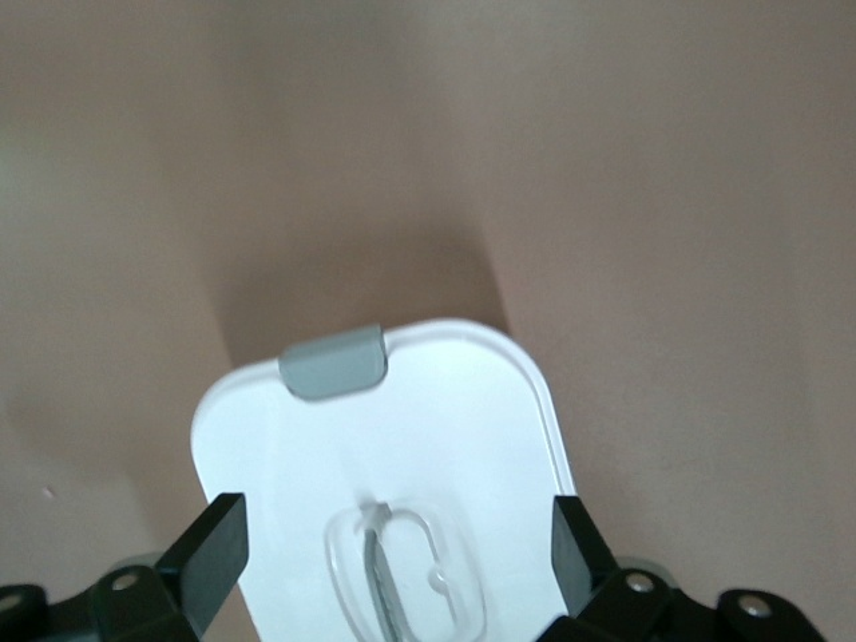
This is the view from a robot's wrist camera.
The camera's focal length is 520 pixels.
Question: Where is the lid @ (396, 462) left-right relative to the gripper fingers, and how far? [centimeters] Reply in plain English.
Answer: The side-to-side move that centers the gripper on the lid @ (396, 462) is 1.2 cm left.

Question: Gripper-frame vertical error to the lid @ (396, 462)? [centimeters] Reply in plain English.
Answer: The TCP, moving up or down in gripper coordinates to center on the lid @ (396, 462), needs to go 3.4 cm down.

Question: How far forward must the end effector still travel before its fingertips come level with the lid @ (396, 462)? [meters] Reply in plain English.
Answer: Measured along the approach axis, the fingertips are short of the lid @ (396, 462) by 0.152 m.

